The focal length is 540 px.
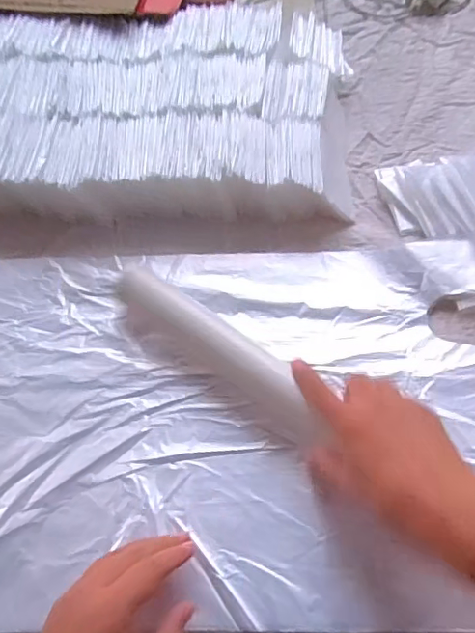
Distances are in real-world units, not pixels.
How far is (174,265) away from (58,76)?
25.2 centimetres

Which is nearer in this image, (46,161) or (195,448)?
(195,448)

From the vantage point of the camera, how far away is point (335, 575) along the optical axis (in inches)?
15.05

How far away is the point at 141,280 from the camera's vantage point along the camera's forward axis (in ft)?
1.504

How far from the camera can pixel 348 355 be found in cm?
46.4

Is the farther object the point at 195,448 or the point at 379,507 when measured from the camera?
the point at 195,448

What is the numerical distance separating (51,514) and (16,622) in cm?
6.9

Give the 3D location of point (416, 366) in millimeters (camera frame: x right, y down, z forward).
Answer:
(150, 41, 455)

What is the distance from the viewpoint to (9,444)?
0.432 metres

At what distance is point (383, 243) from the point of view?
518 mm

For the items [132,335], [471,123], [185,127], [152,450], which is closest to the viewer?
[152,450]

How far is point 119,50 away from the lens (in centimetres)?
59.4

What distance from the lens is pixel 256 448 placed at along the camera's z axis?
43.1 centimetres

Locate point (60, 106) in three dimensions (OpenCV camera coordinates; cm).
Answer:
(-18.2, -21.6, 53.8)

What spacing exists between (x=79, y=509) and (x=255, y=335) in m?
0.195

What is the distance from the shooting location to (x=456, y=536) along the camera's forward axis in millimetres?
305

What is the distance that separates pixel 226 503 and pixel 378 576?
0.116 metres

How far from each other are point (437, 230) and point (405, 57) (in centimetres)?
28.4

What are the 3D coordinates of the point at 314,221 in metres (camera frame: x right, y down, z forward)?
(0.077, -0.096, 0.536)

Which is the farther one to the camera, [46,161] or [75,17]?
[75,17]

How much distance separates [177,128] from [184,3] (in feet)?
0.735

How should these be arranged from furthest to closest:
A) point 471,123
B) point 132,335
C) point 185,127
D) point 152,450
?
point 471,123, point 185,127, point 132,335, point 152,450

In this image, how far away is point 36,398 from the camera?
0.449 m
